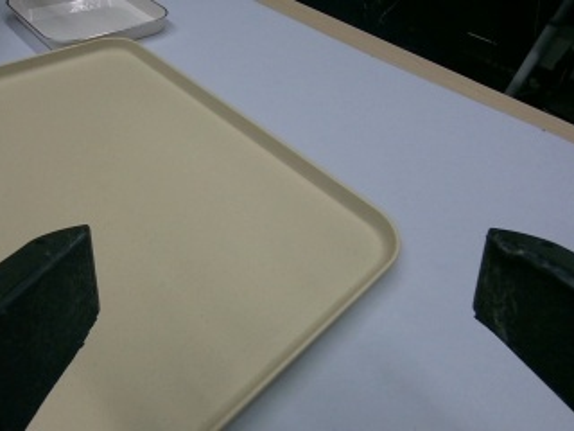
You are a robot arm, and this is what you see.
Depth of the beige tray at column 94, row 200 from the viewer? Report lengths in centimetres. 26.4
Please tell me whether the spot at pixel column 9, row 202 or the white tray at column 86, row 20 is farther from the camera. white tray at column 86, row 20
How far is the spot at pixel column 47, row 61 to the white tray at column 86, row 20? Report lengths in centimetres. 13.1
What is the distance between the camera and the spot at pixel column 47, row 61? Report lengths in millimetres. 370
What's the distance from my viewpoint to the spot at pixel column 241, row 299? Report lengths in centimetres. 23.0
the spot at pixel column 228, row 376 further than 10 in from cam no
